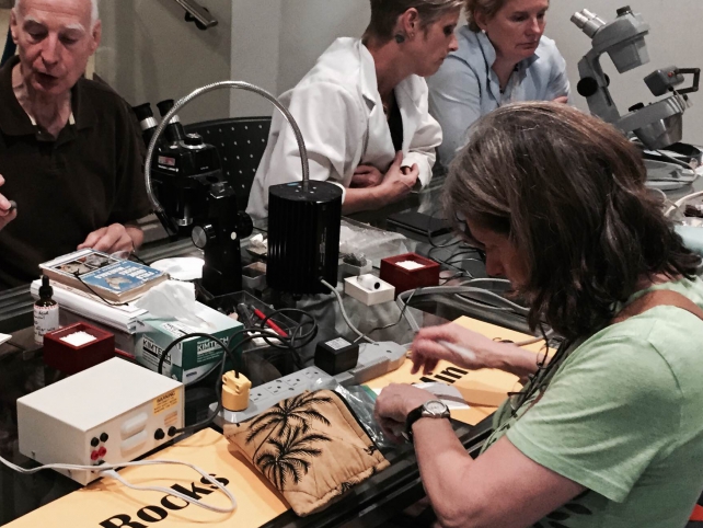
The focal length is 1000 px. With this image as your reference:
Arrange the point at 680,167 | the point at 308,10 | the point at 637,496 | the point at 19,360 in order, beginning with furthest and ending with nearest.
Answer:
the point at 308,10 → the point at 680,167 → the point at 19,360 → the point at 637,496

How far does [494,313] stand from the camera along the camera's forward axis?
1915 mm

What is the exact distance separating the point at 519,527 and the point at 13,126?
1448 millimetres

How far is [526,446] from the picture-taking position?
1209 millimetres

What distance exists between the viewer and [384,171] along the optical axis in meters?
2.82

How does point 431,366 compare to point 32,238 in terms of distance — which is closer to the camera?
point 431,366

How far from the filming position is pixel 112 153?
91.4 inches

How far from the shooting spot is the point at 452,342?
1.63m

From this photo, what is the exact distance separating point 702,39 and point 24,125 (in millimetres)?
3389

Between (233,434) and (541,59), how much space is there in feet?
8.38

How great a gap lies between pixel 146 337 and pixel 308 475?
399mm

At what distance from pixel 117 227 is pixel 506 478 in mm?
1204

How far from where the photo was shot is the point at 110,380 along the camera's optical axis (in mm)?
1379

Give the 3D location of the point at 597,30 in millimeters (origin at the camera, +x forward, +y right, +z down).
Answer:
(3244, 766, -737)

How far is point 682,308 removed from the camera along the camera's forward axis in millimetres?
1256

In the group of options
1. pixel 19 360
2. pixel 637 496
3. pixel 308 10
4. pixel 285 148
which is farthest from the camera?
pixel 308 10

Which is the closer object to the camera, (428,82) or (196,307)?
(196,307)

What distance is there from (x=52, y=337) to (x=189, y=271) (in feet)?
1.59

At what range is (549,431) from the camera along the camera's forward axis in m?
1.20

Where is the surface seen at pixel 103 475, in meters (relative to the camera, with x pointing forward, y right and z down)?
(1.29, -0.33, 0.28)

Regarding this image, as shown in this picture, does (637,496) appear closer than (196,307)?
Yes

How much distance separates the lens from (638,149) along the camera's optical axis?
135 centimetres

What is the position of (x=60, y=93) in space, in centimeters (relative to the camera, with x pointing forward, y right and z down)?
(218, -65, -38)
